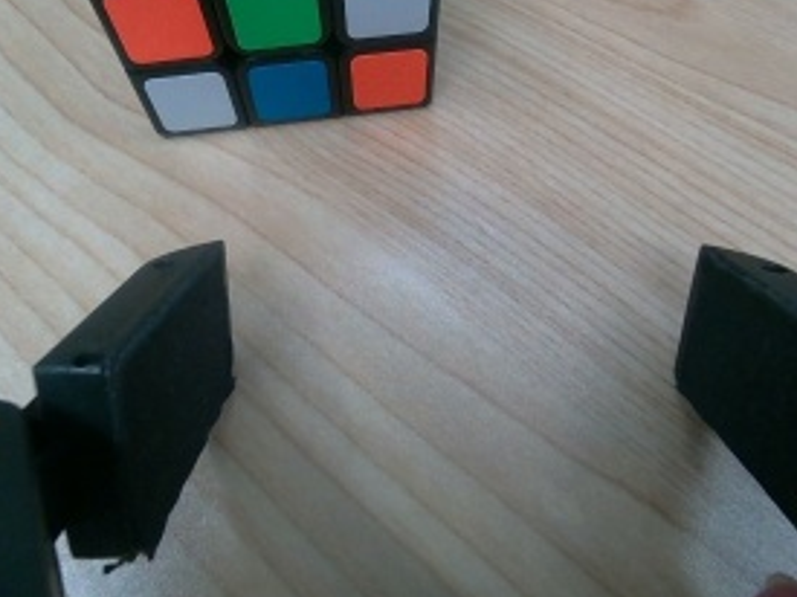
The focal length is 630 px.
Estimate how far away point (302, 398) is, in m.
0.101
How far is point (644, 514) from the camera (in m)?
0.092
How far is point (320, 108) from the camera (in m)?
0.123
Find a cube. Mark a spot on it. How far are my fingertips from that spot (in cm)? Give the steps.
Where the fingertips would meet: pixel (443, 294), depth ≈ 11.2 cm
Cube: pixel (268, 7), depth ≈ 9.4 cm
Ahead = object depth - fingertip depth = 9.4 - 11.2 = -1.8 cm
Right of the fingertips ≈ -2.7 cm
Down from the fingertips ≈ -4.4 cm
Total distance = √(ahead² + right² + down²) = √((-1.8)² + (-2.7)² + (-4.4)²) = 5.5 cm
